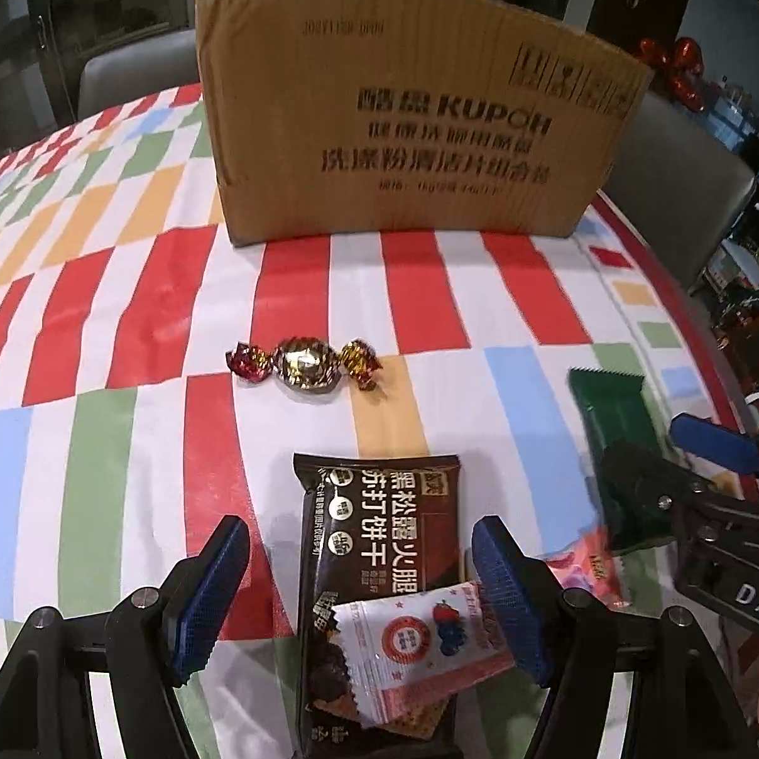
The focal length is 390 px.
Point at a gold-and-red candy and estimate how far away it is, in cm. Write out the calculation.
Location: (307, 364)
Endpoints: (226, 360), (379, 368)
Span in pixels = sqrt((379 - 226)**2 + (368 - 360)**2) = 153 px
Real span ~ 6.3 cm
Depth = focal length * real span / span in pixels = 390 * 6.3 / 153 = 16.1 cm
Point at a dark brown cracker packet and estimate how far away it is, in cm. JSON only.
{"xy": [381, 531], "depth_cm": 12.5}
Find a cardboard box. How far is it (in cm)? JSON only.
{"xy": [356, 112], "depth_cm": 13.3}
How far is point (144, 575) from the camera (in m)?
0.12
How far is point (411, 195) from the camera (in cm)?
18.6
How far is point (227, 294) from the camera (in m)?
0.18
